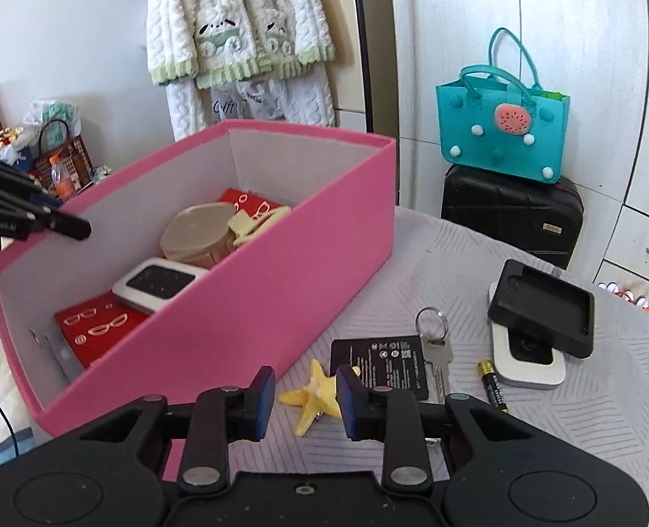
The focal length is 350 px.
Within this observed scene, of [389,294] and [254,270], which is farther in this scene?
[389,294]

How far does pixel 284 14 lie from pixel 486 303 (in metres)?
1.059

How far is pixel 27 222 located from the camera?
17.6 cm

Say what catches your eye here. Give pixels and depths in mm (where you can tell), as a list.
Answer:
- teal bag (502, 126): 645 mm
- yellow starfish (315, 393): 198 mm
- AA battery (491, 384): 200 mm
- ring (445, 320)
- black suitcase (510, 219): 727 mm
- pink box (288, 271): 193 mm

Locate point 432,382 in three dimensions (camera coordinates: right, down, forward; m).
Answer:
(0.072, 0.077, 0.213)

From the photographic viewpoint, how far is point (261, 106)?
4.518 ft

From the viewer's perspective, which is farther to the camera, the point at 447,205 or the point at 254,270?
the point at 447,205

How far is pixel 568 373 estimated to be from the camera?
202 mm

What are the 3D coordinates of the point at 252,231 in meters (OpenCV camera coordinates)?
(-0.064, -0.030, 0.311)

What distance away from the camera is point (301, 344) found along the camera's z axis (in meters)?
0.232

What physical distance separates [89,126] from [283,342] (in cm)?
145.0

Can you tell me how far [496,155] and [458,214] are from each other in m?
0.175

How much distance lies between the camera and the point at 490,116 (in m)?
0.665

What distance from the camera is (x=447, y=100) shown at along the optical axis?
2.285 ft

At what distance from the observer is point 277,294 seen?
191 mm

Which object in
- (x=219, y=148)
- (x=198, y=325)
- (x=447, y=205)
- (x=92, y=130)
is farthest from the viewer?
(x=92, y=130)

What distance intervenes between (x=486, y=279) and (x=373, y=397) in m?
0.233

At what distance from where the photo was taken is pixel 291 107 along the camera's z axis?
1195mm
